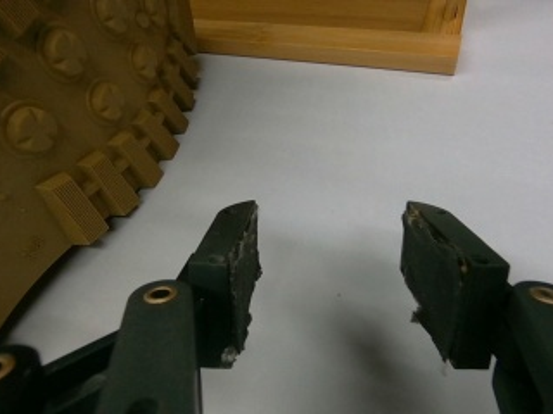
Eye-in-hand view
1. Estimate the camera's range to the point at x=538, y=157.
14.8 centimeters
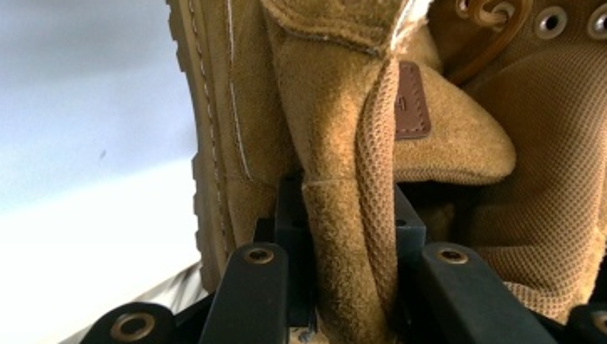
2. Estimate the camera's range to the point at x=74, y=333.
31.0 centimeters
